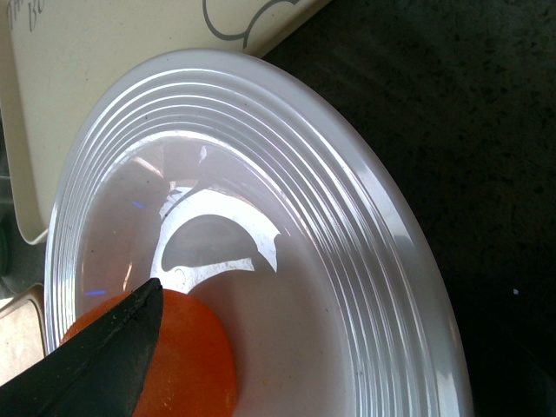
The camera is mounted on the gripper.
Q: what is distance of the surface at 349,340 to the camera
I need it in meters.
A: 0.089 m
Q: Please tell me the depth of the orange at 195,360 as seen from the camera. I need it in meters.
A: 0.125 m
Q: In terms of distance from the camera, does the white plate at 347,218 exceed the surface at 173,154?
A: no
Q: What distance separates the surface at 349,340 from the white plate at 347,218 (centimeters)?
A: 3.2 cm
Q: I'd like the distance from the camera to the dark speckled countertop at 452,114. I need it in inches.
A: 3.9 in
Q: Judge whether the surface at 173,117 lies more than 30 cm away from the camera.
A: no
